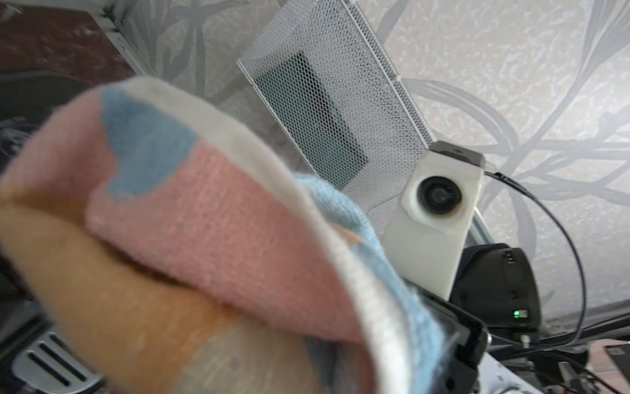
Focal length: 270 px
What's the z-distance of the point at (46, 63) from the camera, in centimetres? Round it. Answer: About 41 centimetres.
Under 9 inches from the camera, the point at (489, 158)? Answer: nope
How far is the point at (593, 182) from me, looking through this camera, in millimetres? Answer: Maybe 426 millimetres.
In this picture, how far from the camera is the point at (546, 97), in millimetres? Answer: About 401 millimetres from the camera.
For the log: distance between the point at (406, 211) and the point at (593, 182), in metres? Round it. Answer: Looks like 0.50 metres.
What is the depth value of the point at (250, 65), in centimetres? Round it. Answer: Close to 42 centimetres.
